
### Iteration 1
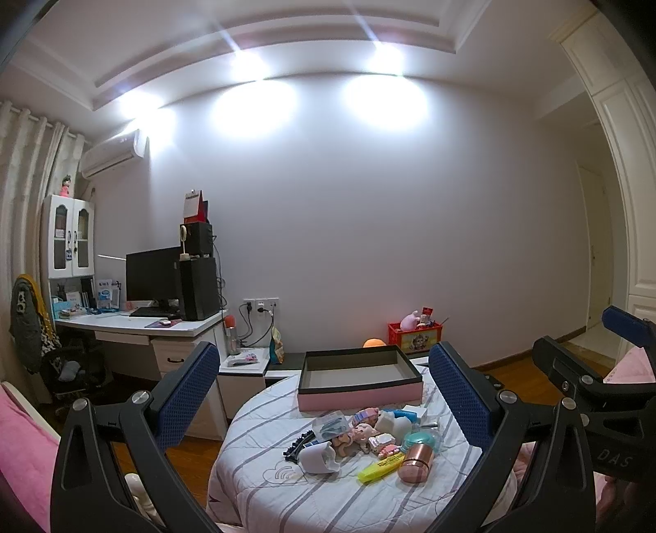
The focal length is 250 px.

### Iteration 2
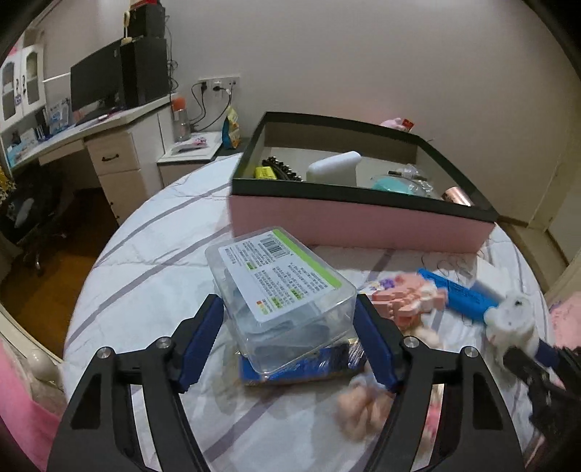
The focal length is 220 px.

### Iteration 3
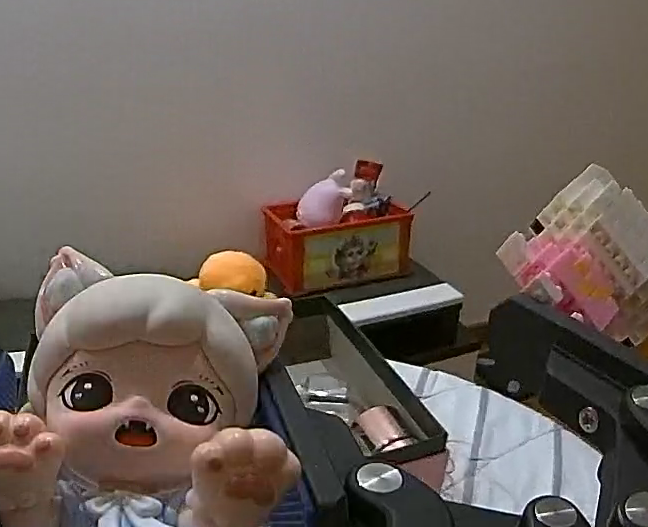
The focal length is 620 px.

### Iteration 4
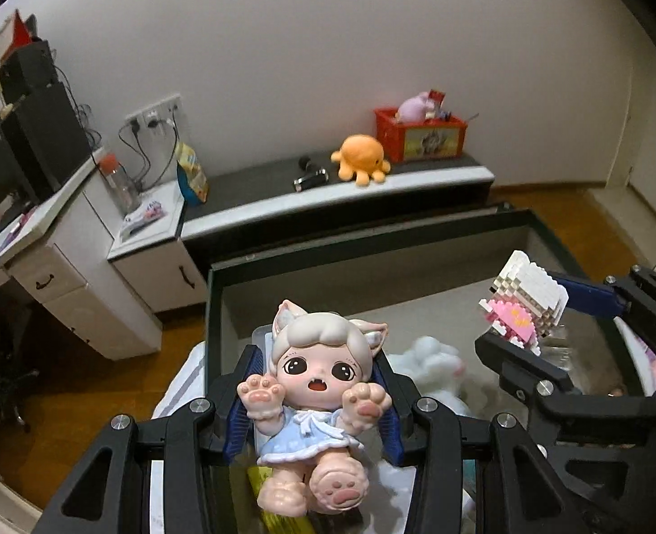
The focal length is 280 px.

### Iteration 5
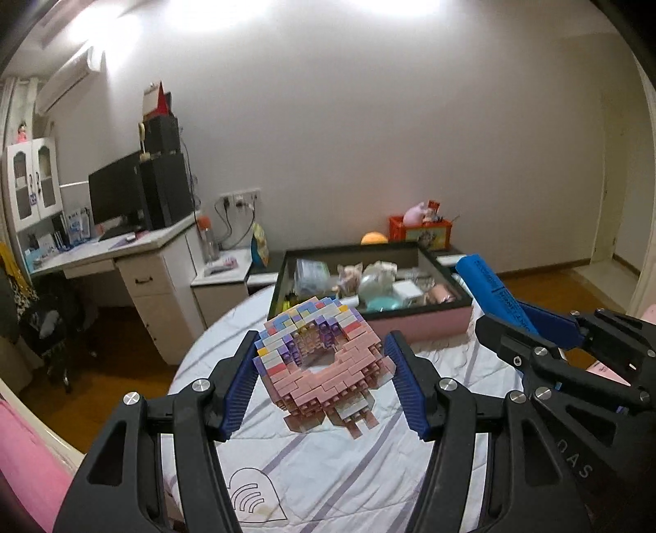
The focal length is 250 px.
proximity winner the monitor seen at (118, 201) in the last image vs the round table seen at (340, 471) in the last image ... round table
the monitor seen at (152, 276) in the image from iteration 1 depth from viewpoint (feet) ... 4.8
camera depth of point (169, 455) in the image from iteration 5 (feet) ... 0.6
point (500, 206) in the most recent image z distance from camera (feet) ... 4.7
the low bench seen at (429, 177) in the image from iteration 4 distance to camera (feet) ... 2.9
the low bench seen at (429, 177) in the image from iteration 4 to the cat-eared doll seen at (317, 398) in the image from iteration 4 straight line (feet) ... 3.1
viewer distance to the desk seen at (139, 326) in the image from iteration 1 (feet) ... 3.8
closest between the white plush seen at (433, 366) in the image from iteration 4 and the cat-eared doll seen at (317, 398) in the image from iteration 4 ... cat-eared doll
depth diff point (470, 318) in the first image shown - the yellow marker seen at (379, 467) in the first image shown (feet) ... 4.6
